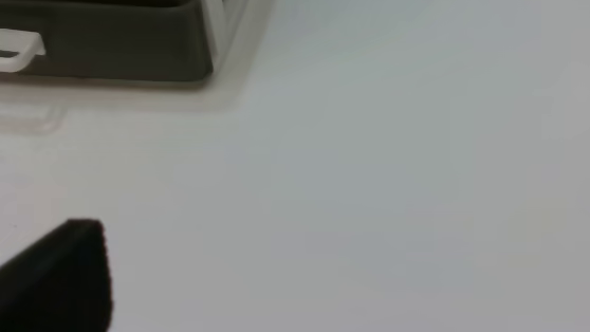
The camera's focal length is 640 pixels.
Prompt: am i left of the handle at (x=26, y=44)
Response: Nope.

Prompt: how far forward along the gripper's axis is the handle at (x=26, y=44) relative to the finger tips
Measure in m.
Response: 0.344 meters.

